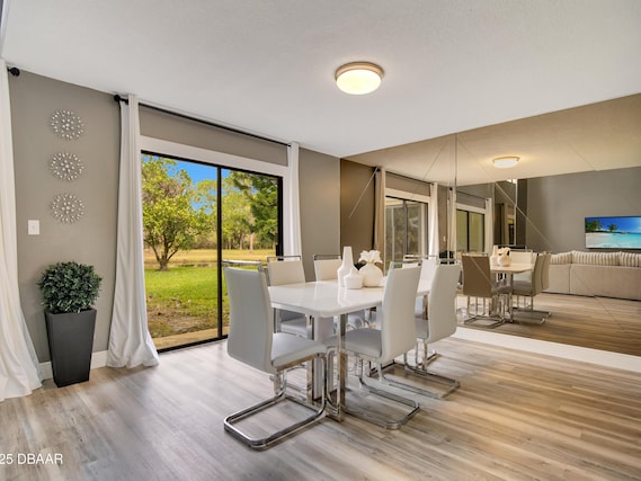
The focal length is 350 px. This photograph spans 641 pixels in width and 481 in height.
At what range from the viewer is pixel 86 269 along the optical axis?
2.93 metres

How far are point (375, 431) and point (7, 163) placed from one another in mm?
3250

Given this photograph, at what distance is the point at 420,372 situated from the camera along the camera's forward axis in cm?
295

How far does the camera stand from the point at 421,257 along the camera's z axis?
4425 millimetres

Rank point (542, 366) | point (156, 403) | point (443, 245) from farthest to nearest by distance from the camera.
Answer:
point (443, 245) → point (542, 366) → point (156, 403)

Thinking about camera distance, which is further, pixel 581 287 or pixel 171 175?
pixel 171 175

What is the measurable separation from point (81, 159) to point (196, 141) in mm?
1103

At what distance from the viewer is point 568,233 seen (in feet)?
10.6

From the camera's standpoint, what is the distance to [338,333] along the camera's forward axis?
226 centimetres

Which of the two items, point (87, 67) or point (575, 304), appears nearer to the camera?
point (87, 67)

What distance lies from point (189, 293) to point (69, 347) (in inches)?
80.5

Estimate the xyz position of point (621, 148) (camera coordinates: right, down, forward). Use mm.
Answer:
(2635, -809, 2931)

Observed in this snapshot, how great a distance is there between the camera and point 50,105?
295 centimetres

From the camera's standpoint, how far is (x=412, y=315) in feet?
7.59

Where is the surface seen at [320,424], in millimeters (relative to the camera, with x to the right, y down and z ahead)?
(3, 1147, 2160)

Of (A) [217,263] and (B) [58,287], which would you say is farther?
(A) [217,263]

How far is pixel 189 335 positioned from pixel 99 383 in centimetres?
187

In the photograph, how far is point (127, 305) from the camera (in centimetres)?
324

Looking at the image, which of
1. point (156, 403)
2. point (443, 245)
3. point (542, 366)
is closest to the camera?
point (156, 403)

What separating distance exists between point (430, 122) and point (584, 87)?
138cm

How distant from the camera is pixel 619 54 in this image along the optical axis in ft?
7.60

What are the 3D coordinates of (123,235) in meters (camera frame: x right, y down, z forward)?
(-1.80, -0.04, 3.23)

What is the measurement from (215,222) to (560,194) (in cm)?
362
